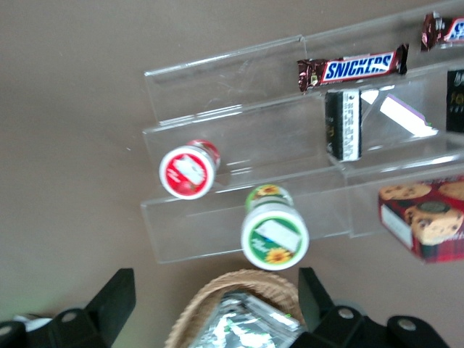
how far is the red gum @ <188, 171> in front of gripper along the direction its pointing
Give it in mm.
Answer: 137 millimetres.
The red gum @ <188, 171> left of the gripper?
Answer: Yes.
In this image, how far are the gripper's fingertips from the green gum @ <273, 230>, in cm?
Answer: 8.6 centimetres.
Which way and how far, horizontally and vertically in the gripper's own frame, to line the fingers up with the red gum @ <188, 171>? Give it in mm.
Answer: 38 millimetres left / 39 millimetres up.
